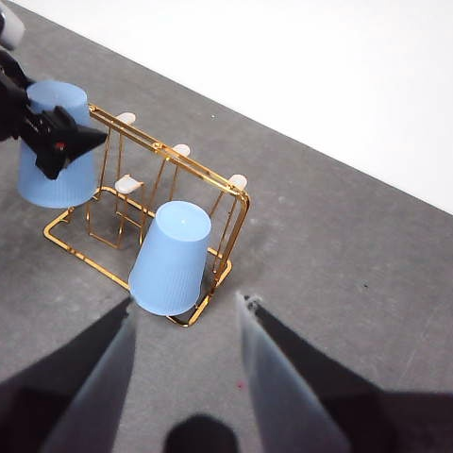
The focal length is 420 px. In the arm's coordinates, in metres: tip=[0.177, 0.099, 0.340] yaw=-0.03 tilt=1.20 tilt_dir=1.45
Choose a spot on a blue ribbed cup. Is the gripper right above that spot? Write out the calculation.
Blue ribbed cup: at (165, 277)
Where the gripper would land: below the picture
Error right in the picture: about 0.025 m
Error up in the picture: about 0.202 m
Picture right, in the arm's axes = (cos(yaw), sin(yaw)) = (cos(-0.03), sin(-0.03)) = (1.000, -0.030)
Picture up, in the arm's axes = (-sin(yaw), cos(yaw)) = (0.030, 1.000)
Move = error right * picture right + error up * picture up = 0.025 * (1.000, -0.030) + 0.202 * (0.030, 1.000) = (0.031, 0.201) m
New position = tip + move = (0.177, 0.099) + (0.031, 0.201) = (0.208, 0.300) m
Distance to move = sqrt(0.031^2 + 0.201^2) = 0.203 m
Lined up (within 0.02 m)? 0.203 >= 0.02, so no
